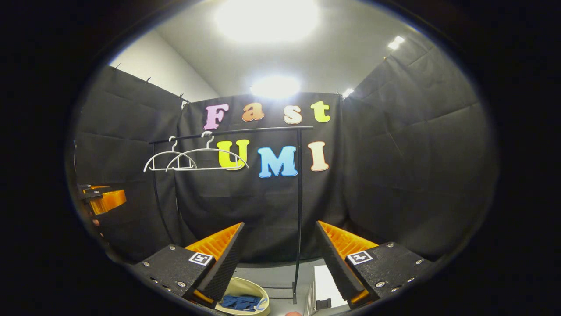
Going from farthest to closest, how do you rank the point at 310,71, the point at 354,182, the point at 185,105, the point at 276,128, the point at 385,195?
the point at 310,71 > the point at 185,105 > the point at 354,182 > the point at 385,195 > the point at 276,128

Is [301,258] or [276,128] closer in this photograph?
[276,128]

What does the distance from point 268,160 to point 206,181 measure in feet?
2.013

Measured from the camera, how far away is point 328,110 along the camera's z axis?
133.7 cm

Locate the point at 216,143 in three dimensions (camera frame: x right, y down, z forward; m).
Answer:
(-0.624, -0.196, 1.235)

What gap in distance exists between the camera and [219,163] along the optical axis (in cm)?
119.3

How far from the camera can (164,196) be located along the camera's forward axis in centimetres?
92.3

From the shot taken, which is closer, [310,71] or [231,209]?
[231,209]

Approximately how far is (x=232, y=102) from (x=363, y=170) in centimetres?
148.2

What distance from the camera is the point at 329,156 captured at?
4.139 feet

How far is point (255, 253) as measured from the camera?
1099 mm

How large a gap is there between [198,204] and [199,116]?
1045 mm

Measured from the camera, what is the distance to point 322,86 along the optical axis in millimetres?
2721

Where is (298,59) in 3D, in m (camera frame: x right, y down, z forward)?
(0.302, -2.077, 1.866)

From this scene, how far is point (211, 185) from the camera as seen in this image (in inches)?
44.61

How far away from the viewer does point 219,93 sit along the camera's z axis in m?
2.765

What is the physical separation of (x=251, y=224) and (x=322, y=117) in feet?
4.467
